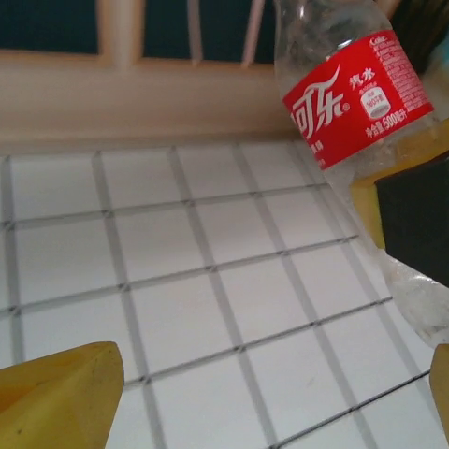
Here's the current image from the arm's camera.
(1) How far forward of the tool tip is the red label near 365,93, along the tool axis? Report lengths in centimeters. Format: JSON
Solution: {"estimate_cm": 10.9}
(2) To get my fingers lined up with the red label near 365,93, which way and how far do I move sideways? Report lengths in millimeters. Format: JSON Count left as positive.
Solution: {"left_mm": -41}
